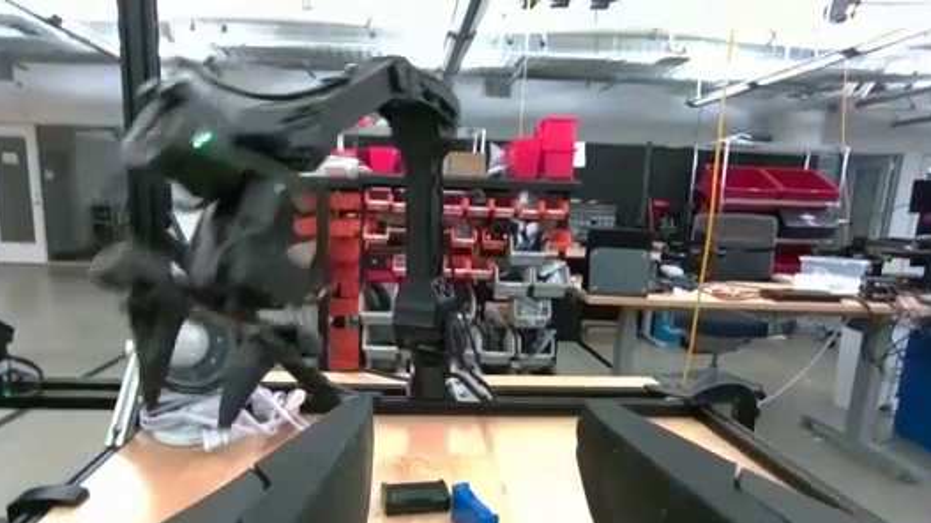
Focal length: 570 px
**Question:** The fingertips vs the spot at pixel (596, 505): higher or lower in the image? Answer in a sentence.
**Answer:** In the image, the fingertips appear higher than the spot at pixel (596, 505).

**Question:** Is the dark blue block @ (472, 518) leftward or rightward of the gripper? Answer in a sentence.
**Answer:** In this image, the dark blue block @ (472, 518) sits on the gripper's right.

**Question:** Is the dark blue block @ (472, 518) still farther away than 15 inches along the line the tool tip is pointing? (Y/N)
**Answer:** N.

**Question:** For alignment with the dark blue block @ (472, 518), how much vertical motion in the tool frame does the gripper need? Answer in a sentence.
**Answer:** For the arm to point straight at the dark blue block @ (472, 518), its up/down shift in the gripper's own frame is 10.6 inches down.

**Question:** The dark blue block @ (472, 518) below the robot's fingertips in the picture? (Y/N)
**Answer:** Y.

